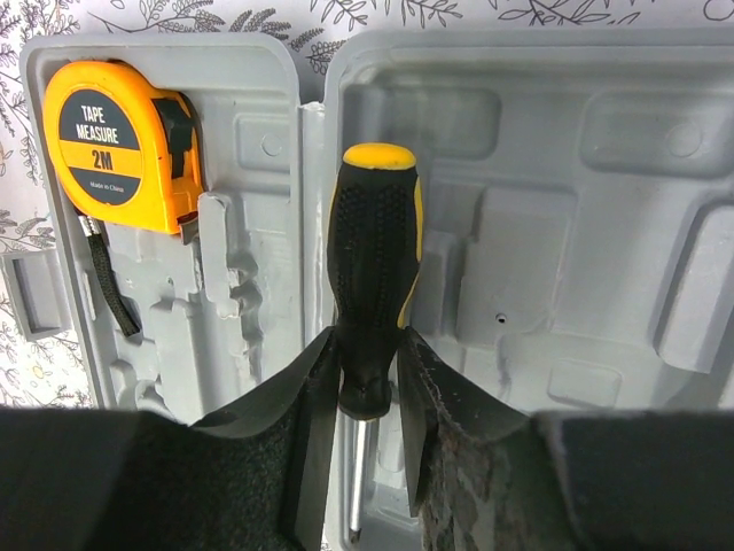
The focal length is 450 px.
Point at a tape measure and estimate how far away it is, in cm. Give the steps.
Pixel: (120, 134)
Opposite edges: (122, 63), (122, 223)
Size in the image = 223 - 63 = 160 px
Real size: about 5.6 cm
Depth = focal length * real size / size in the image = 450 * 5.6 / 160 = 15.8 cm
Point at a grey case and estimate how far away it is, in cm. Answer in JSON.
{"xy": [575, 149], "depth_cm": 12.0}
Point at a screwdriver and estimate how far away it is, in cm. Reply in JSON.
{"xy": [375, 223], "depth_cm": 10.8}
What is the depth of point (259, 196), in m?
0.161
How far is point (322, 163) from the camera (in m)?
0.136
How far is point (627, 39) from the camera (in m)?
0.112
